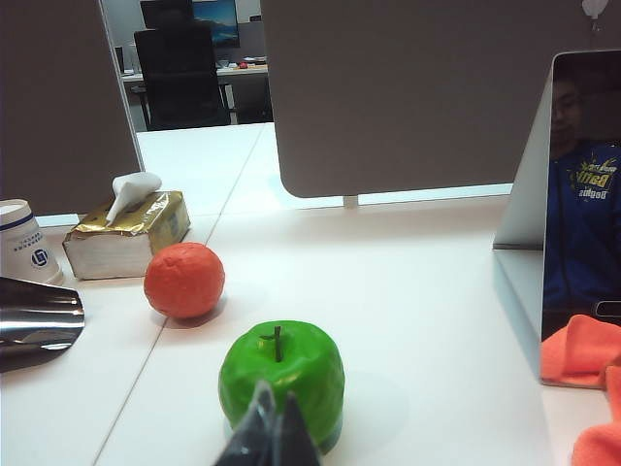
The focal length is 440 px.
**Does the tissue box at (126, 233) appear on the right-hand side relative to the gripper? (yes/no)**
no

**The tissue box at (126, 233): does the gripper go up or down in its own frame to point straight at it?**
down

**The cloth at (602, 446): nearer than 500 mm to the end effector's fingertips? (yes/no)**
yes

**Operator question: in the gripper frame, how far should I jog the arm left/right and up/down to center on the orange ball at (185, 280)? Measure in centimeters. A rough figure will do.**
left by 11 cm, down by 14 cm

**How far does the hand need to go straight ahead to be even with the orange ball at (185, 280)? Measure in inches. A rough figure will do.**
10 in

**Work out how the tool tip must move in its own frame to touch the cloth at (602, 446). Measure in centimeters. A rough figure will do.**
right by 17 cm, down by 14 cm, forward by 9 cm

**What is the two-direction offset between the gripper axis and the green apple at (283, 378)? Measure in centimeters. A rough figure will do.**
left by 1 cm, down by 11 cm

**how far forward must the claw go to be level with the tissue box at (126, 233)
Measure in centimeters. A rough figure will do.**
36 cm

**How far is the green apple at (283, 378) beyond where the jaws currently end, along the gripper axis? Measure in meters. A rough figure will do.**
0.11 m

